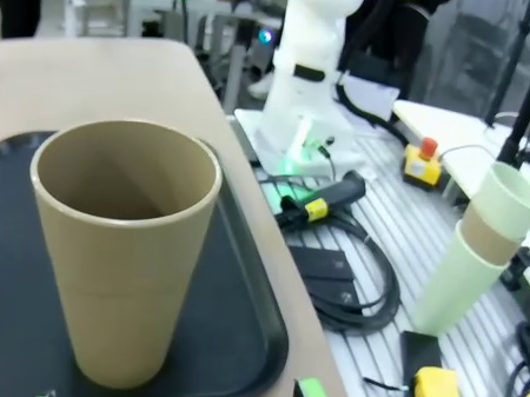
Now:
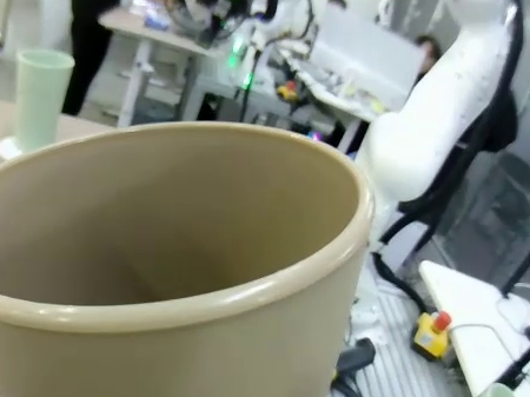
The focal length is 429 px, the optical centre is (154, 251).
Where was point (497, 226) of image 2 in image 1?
[473, 87]
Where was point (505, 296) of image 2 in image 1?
[490, 126]
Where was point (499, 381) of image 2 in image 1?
[499, 159]
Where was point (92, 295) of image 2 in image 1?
out of view
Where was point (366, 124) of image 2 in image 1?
hidden
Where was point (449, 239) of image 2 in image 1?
hidden
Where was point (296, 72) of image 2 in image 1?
out of view
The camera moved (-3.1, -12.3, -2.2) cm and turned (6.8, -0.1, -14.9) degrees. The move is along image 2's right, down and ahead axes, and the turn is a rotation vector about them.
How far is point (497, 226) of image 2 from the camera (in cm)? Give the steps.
In image 1: (473, 87)
Lens distortion: too large to triangulate
Estimated depth ≈ 297.7 cm
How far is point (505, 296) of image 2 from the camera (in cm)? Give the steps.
In image 1: (490, 126)
Lens distortion: too large to triangulate
Estimated depth ≈ 97.4 cm
